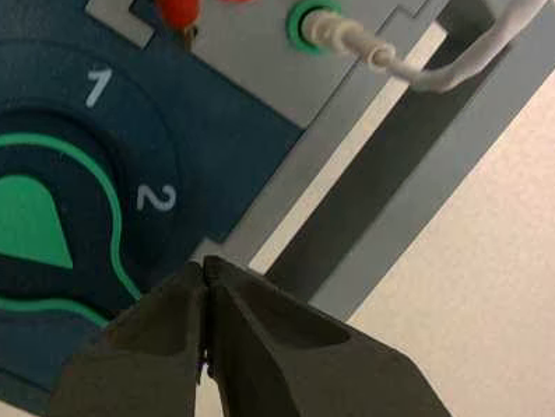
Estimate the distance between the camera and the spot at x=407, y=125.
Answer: 6.8 inches from the camera.
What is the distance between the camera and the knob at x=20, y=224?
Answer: The knob at x=20, y=224 sits about 4.7 inches away.
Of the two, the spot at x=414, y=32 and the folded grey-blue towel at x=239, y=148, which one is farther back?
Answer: I can't find the folded grey-blue towel in this picture.
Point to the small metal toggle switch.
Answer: I don't see any small metal toggle switch in this image.
